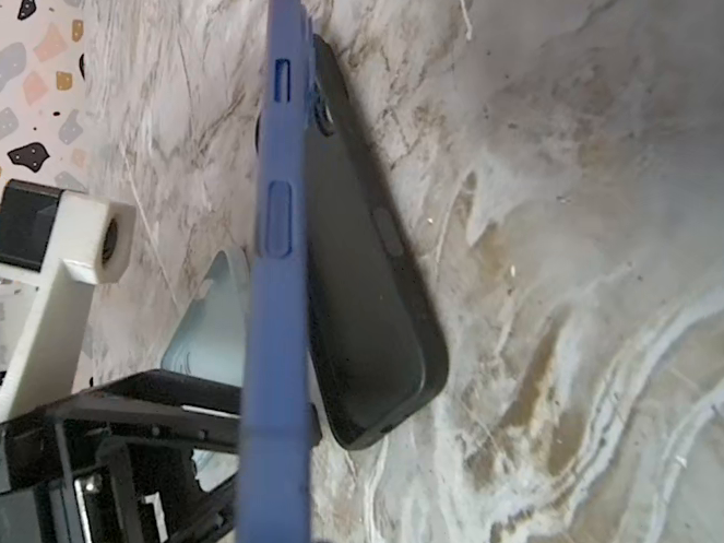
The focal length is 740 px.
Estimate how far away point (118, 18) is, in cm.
66.6
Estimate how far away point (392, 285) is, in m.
0.253
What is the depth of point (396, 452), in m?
0.264
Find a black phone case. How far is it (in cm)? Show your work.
Pixel: (376, 337)
Endpoints: (317, 100), (396, 425)
Apparent size = √((396 - 317)² + (425 - 100)²) = 334 px
Actual size ≈ 12.1 cm
Depth = focal length × actual size / apparent size = 740 × 12.1 / 334 = 26.8 cm
